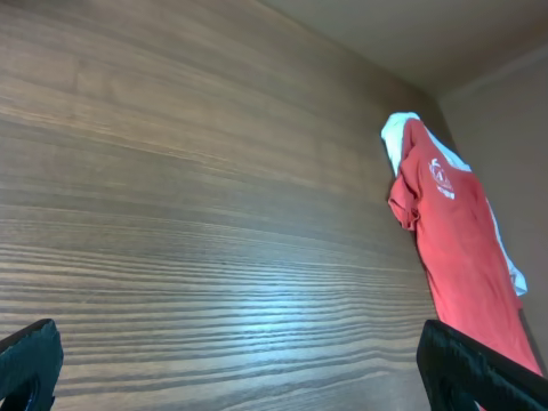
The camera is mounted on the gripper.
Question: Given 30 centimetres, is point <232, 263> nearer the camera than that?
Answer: no

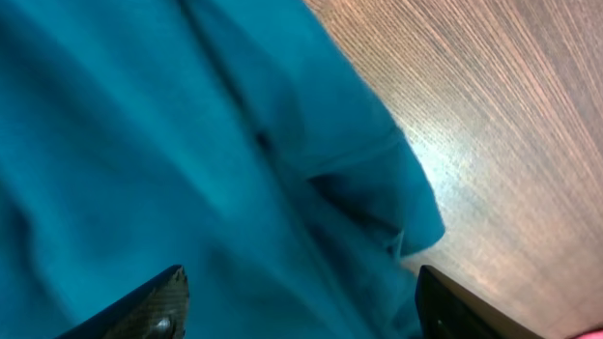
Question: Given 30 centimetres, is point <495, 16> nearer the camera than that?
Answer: yes

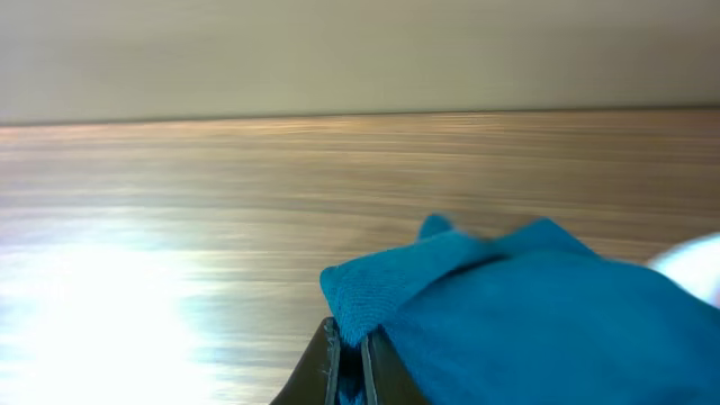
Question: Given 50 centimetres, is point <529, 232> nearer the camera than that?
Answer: yes

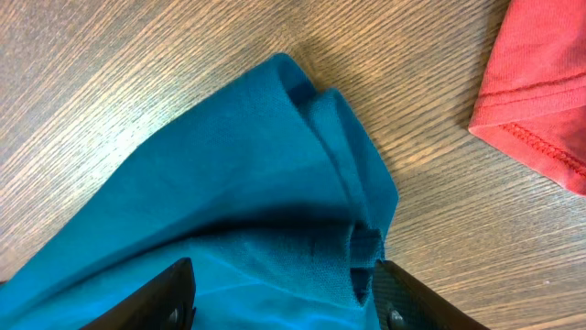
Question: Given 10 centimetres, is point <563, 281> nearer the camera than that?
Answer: no

